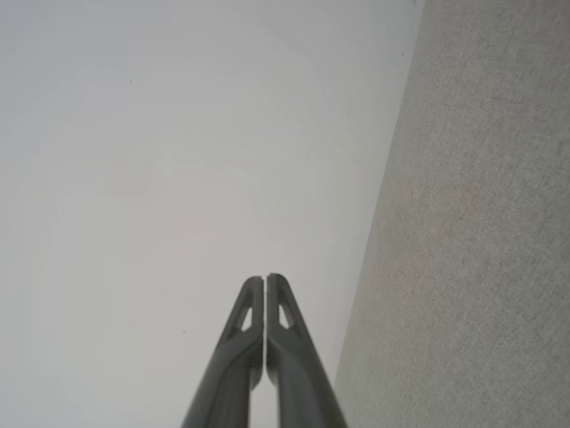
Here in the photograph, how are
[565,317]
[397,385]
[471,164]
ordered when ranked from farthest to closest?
[397,385] → [471,164] → [565,317]

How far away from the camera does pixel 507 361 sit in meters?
0.191

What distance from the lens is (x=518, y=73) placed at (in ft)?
0.638

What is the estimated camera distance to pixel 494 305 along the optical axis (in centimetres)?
20.3

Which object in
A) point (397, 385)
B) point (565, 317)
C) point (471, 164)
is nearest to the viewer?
point (565, 317)

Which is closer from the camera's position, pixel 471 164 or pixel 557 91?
pixel 557 91

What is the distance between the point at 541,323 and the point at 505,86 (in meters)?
0.133

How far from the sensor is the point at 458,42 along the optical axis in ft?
0.850

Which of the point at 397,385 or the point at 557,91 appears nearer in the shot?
the point at 557,91

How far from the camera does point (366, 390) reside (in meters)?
0.423

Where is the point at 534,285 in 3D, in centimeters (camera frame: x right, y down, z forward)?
(12.6, 3.7, 17.7)

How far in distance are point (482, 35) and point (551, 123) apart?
3.67 inches

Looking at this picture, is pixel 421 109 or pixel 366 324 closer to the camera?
pixel 421 109

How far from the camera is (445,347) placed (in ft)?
0.816

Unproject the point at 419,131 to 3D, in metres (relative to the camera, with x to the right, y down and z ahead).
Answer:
(0.121, -0.074, 0.317)

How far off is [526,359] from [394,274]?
173 mm

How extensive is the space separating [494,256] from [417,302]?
10.2cm

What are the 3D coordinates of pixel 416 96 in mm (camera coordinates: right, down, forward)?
(123, -110, 329)

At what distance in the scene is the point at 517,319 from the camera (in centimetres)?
18.6

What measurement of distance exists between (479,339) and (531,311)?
0.046m

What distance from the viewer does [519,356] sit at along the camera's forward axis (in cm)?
18.3

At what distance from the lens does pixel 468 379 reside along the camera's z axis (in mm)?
222

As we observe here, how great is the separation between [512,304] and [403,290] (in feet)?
0.448
